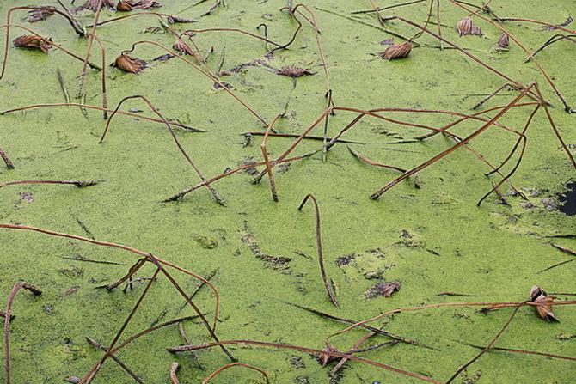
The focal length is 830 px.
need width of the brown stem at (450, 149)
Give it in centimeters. 1 centimeter.
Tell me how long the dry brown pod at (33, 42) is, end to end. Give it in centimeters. 12 centimeters.
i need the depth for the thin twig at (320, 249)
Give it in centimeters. 185 centimeters.
